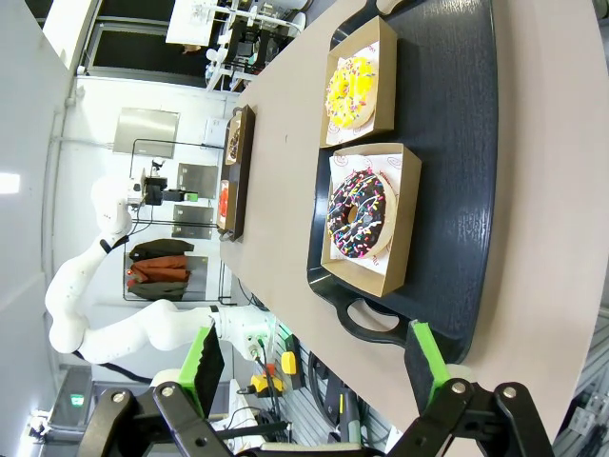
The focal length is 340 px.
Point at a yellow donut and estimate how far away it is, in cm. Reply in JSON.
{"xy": [354, 81], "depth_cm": 37.1}
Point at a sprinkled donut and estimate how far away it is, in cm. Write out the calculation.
Pixel: (364, 194)
Edge pixels: (358, 257), (364, 170)
Size in pixels = sqrt((364 - 358)^2 + (257 - 170)^2) = 87 px
Physical size ≈ 9.0 cm
Depth = focal length * physical size / size in pixels = 340 * 9.0 / 87 = 35.2 cm
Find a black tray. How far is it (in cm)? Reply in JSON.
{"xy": [447, 57], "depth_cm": 28.5}
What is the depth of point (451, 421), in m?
0.07
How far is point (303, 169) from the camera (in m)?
0.59
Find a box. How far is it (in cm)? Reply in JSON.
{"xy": [368, 281], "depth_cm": 34.7}
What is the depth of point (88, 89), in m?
3.50
